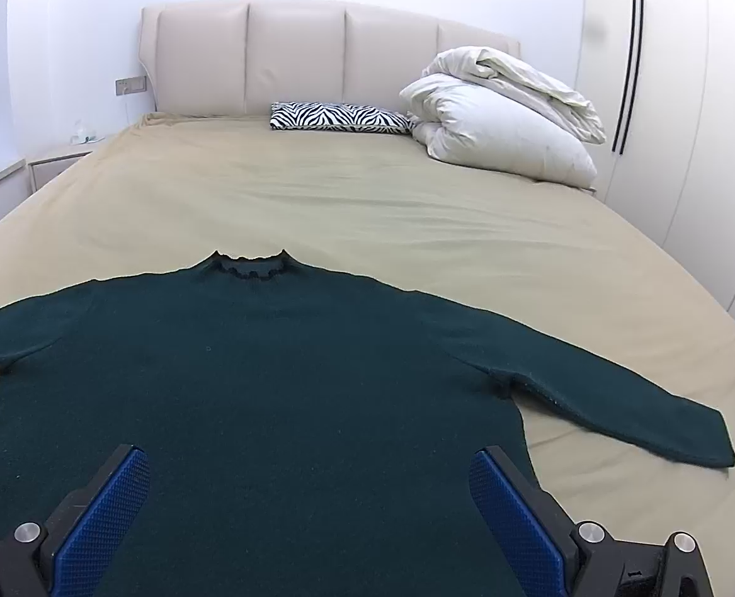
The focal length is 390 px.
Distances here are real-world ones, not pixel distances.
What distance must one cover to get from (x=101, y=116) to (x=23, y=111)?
485 millimetres

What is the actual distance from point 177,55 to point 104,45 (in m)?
0.500

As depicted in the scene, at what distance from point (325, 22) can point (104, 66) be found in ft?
3.950

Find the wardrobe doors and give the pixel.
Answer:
(698, 90)

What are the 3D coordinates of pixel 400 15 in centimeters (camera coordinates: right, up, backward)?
(22.1, 145.1, -161.7)

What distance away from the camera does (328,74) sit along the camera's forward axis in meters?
1.706

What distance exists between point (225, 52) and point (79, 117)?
90.4 cm

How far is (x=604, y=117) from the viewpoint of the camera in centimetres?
198.6

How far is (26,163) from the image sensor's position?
1.462 metres

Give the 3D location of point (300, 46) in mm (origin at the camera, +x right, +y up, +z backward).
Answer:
(-272, 1229, -1590)

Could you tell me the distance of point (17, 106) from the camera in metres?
1.285

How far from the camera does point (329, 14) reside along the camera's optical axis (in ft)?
5.023

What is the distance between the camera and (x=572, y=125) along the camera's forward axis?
4.328ft

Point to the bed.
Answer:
(352, 197)

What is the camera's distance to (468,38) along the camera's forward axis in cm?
175.4

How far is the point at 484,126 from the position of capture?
3.906 ft
